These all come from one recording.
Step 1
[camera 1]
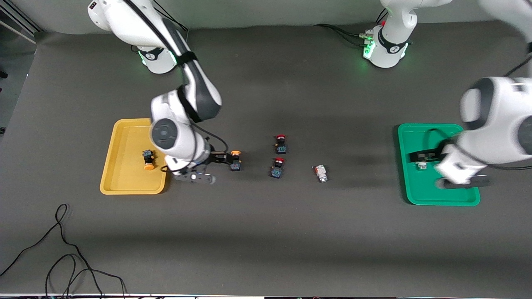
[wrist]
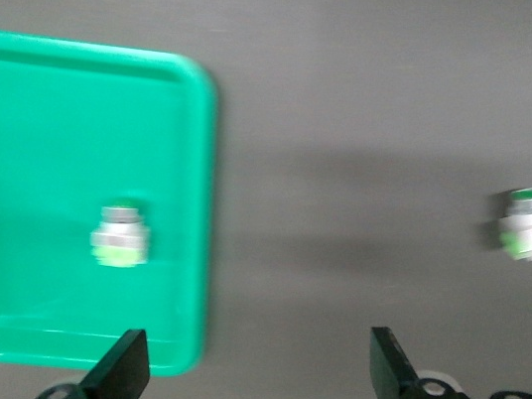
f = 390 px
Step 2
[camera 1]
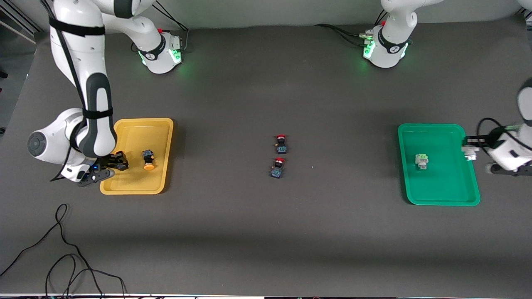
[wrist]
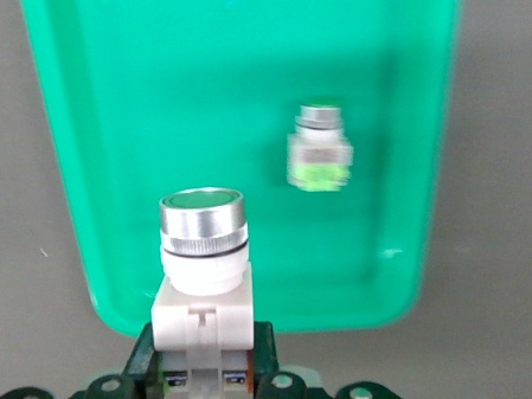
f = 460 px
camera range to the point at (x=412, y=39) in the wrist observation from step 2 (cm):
30.4
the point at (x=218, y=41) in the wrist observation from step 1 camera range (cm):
33.8
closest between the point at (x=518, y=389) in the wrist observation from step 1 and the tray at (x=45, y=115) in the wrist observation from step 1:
tray at (x=45, y=115) in the wrist observation from step 1
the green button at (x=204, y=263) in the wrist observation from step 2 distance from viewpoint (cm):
13.6
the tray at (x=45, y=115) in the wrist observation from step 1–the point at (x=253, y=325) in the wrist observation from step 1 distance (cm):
29.6
